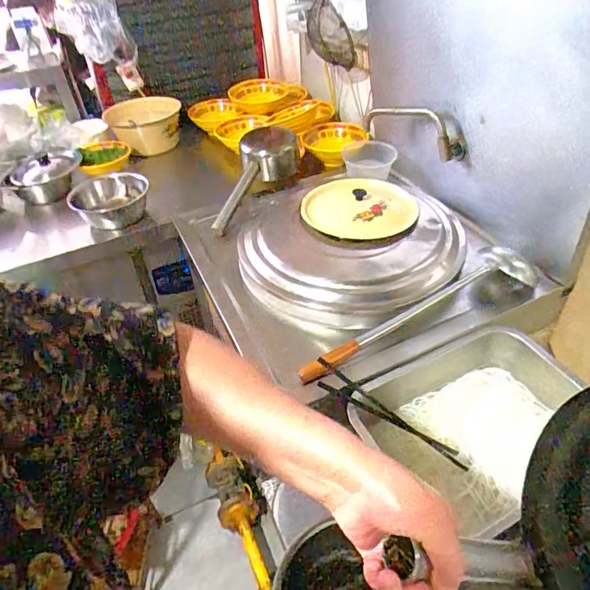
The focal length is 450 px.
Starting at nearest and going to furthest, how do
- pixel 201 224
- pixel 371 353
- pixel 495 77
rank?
pixel 371 353
pixel 495 77
pixel 201 224

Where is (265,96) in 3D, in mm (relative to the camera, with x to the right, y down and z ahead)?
(-102, -682, 1533)

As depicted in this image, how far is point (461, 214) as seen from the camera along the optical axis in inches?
44.24

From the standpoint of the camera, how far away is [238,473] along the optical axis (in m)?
1.278

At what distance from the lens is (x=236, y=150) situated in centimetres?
144.0

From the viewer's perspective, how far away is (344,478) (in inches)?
14.15

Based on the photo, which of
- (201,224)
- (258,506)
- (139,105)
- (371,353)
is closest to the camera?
(371,353)

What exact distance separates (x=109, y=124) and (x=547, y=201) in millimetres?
1273

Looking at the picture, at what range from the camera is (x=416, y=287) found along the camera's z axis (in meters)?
0.836

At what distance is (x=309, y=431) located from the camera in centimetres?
37.4

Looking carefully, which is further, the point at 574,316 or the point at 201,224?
the point at 201,224

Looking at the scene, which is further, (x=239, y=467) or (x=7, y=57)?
(x=7, y=57)

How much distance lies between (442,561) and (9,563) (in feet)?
0.912

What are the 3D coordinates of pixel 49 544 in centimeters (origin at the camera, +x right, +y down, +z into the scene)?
(-10.7, 10.9, 20.4)

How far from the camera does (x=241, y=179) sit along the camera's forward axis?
1.082 metres

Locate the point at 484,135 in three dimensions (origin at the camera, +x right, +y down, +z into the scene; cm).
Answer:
(42.0, -35.4, 99.1)

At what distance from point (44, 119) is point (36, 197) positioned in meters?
0.428

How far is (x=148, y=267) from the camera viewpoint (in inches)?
48.83

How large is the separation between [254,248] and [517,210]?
0.619 meters

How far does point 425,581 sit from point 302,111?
1.361 metres

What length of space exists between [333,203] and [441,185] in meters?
0.308

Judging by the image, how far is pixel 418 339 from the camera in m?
0.809

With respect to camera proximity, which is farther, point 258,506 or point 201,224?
point 258,506
